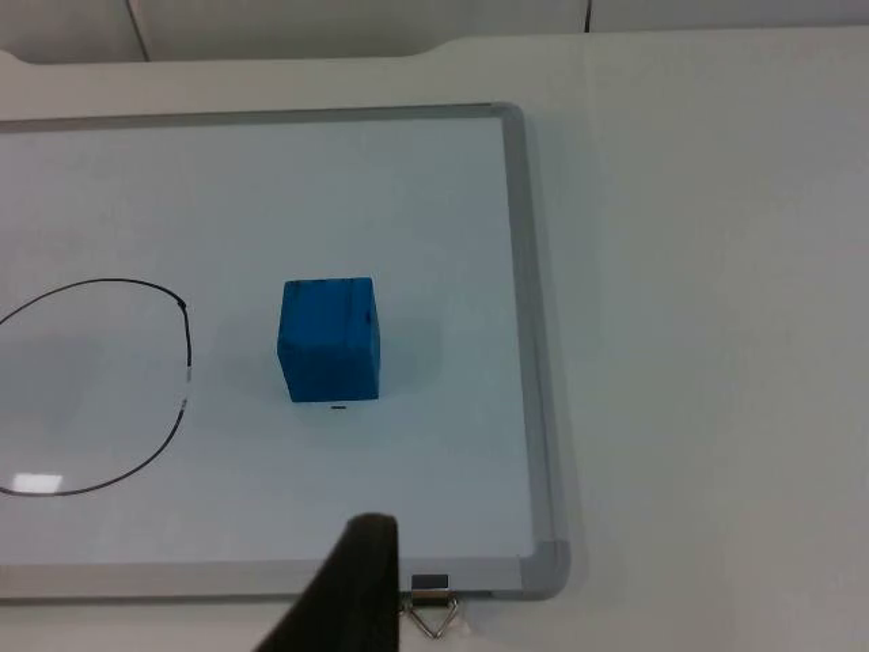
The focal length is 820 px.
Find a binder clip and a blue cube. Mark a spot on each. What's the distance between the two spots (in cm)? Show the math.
Binder clip: pixel (431, 609), depth ≈ 39.0 cm
Blue cube: pixel (330, 340), depth ≈ 42.4 cm
Difference in the image plane ≈ 13.7 cm
Depth difference = 42.4 − 39.0 = 3.4 cm
Distance = √(difference in the image plane² + depth difference²) = √(13.7² + 3.4²) = 14.1 cm
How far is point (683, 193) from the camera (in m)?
0.565
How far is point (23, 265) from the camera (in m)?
0.550
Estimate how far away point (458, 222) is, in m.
0.553
